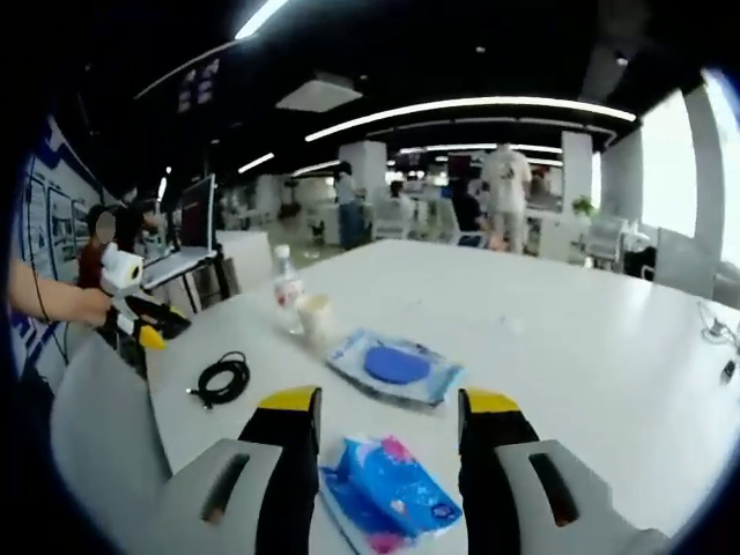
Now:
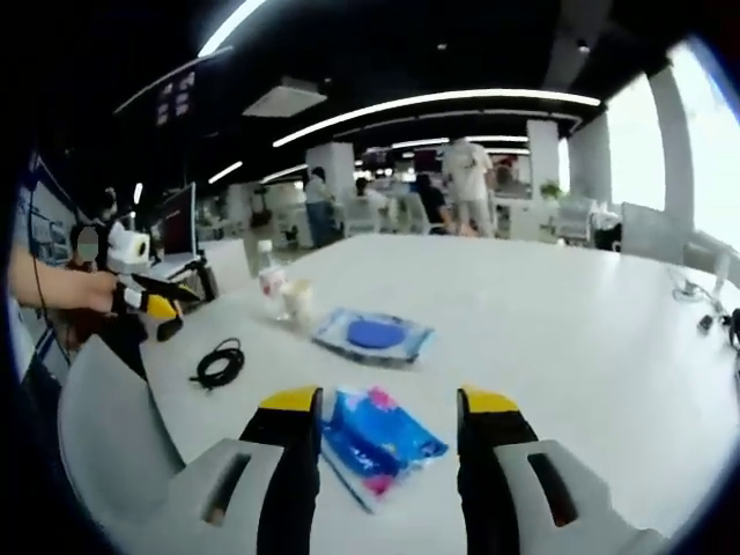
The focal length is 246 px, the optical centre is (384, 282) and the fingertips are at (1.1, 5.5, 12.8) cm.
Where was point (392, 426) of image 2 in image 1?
[404, 480]
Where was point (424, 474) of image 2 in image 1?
[435, 543]
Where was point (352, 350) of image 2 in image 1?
[367, 384]
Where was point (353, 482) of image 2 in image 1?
[355, 538]
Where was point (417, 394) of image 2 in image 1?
[437, 445]
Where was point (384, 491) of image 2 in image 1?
[390, 551]
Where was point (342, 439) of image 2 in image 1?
[348, 492]
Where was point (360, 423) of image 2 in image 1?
[369, 476]
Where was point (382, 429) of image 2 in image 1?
[392, 483]
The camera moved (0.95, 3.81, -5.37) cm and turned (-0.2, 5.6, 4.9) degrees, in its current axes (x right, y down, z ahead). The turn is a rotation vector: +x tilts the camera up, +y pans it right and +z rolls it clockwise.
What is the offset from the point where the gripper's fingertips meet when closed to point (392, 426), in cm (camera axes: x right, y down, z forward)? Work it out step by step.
Match in image 1: (404, 480)
Lens distortion: too large to triangulate
Depth ≈ 24.1 cm
Right of the camera ≈ 0.9 cm
Down from the camera ≈ 16.1 cm
Offset = (right, down, depth) − fingertips = (0.9, 16.1, 24.1) − (1.1, 5.5, 12.8) = (-0.2, 10.6, 11.3) cm
Between the fingers? no
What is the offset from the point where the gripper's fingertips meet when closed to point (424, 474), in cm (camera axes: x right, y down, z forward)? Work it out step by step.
Match in image 1: (435, 543)
Lens distortion: too large to triangulate
Depth ≈ 18.7 cm
Right of the camera ≈ 4.0 cm
Down from the camera ≈ 19.2 cm
Offset = (right, down, depth) − fingertips = (4.0, 19.2, 18.7) − (1.1, 5.5, 12.8) = (2.9, 13.7, 5.9) cm
Between the fingers? no
